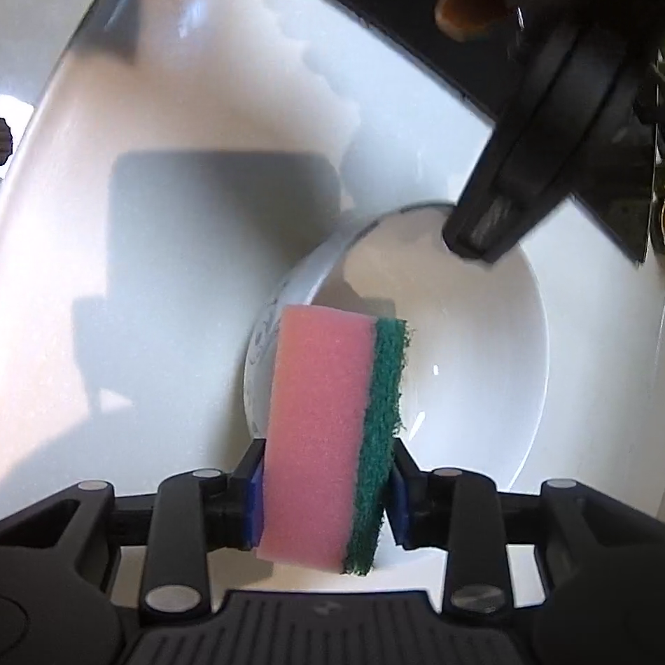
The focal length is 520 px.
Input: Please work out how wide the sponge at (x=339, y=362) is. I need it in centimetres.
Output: 2.9 centimetres
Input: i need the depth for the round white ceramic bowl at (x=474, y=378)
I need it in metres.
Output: 0.267 metres
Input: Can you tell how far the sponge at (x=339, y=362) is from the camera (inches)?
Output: 4.8 inches
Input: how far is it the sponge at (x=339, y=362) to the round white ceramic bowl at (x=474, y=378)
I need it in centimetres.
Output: 16.4 centimetres
